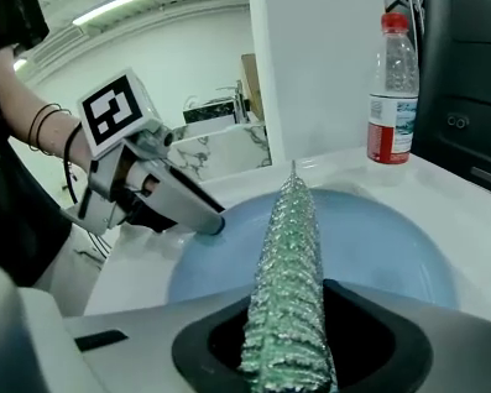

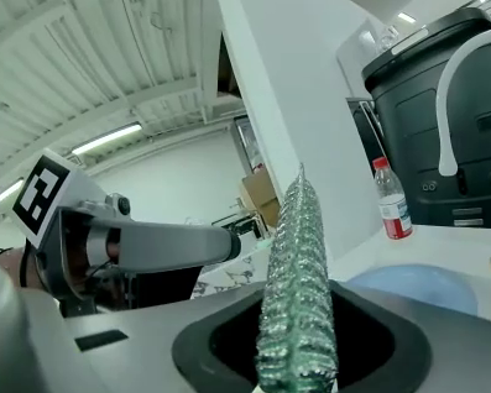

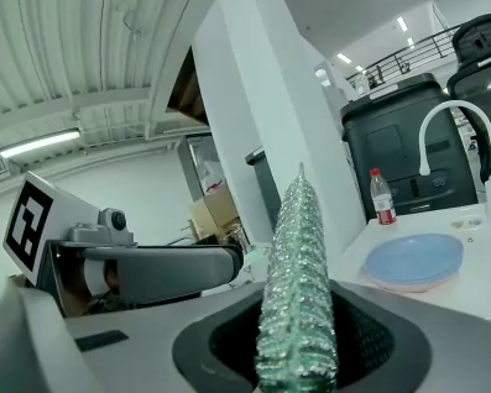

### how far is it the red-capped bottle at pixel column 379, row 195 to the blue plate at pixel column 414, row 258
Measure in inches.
Best guess: 9.1 inches.

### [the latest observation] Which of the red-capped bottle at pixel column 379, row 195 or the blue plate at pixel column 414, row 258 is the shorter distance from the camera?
The blue plate is the nearer one.

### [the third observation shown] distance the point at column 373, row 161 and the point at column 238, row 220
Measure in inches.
I get 46.4 inches.

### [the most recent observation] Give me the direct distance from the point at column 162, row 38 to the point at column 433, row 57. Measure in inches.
Approximately 240.9 inches.

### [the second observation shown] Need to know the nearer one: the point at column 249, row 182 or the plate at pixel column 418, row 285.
The plate at pixel column 418, row 285 is closest.

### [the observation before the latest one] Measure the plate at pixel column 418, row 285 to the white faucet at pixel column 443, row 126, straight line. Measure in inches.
Roughly 11.1 inches in a straight line.

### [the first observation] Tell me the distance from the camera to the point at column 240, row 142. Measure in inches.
The point at column 240, row 142 sits about 25.5 inches away.

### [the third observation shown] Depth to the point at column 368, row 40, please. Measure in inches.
It's about 151.9 inches away.

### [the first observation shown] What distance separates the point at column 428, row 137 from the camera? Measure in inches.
About 12.7 inches.

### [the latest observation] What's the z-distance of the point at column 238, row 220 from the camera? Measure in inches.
The camera is 64.4 inches from the point at column 238, row 220.

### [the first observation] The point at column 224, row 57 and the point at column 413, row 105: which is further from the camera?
Looks like the point at column 224, row 57.

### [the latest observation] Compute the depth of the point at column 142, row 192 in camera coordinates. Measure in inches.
140.1 inches.

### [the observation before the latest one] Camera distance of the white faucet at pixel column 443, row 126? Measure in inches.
That's 6.2 inches.

